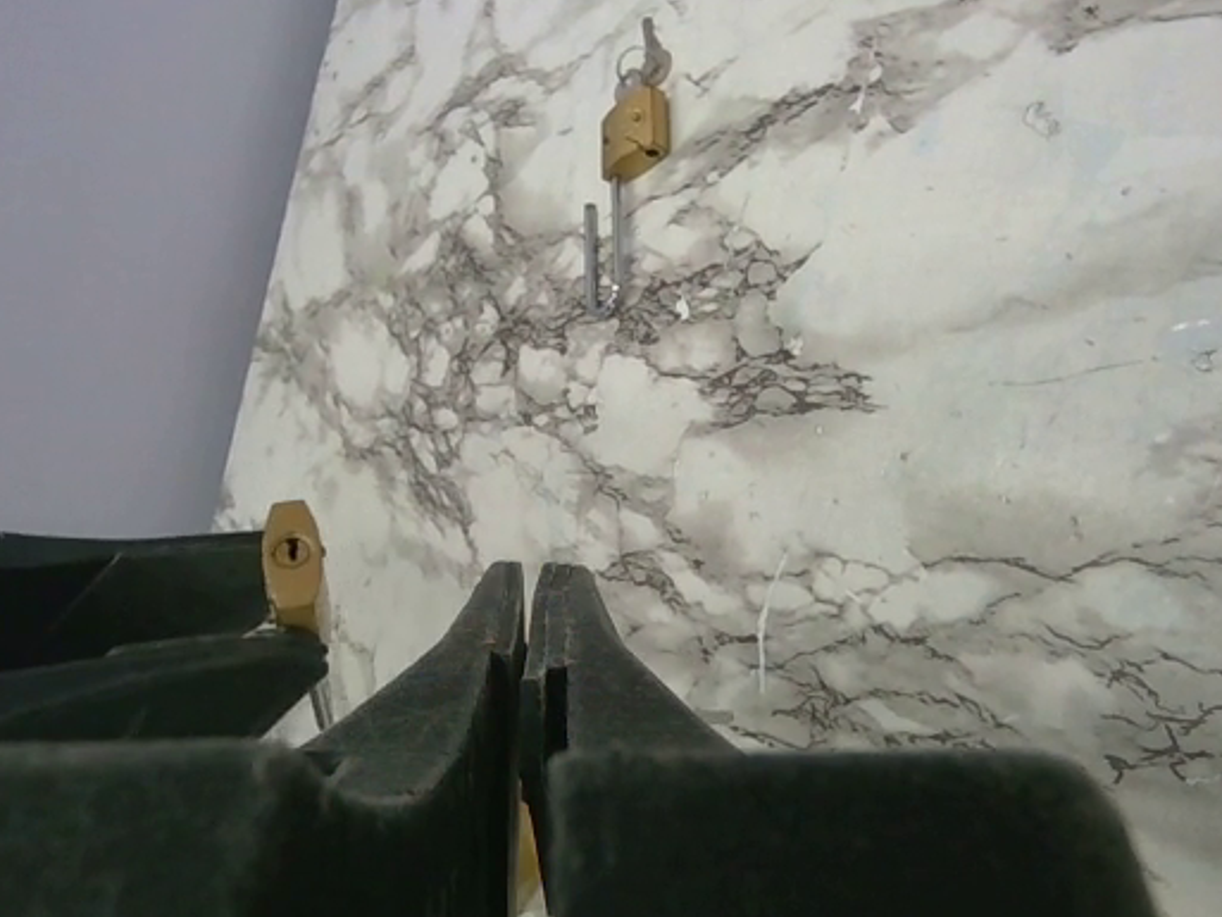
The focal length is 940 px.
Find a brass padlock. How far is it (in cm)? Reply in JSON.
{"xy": [637, 127], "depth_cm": 34.9}
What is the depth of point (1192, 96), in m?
0.207
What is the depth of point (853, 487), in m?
0.260
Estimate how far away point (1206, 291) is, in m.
0.198
